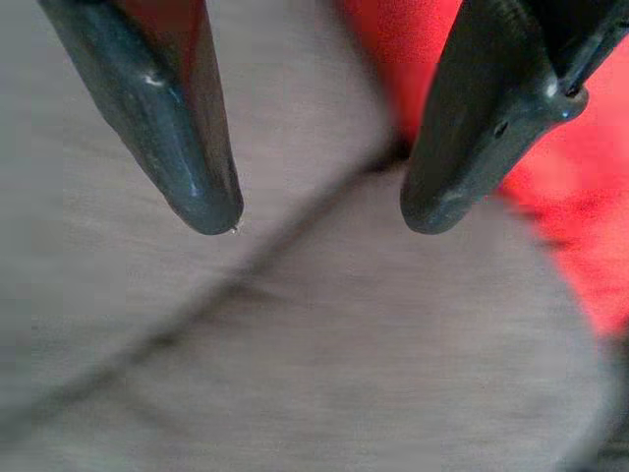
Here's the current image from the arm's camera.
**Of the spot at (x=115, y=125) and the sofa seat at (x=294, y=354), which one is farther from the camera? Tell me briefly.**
The sofa seat at (x=294, y=354).

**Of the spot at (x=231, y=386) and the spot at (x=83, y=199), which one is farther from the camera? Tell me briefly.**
The spot at (x=231, y=386).

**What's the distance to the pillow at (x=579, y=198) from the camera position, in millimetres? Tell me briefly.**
230 millimeters or so.

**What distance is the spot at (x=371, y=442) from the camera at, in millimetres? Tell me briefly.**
Around 239 millimeters.

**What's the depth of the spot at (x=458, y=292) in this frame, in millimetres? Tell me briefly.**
Close to 222 millimeters.

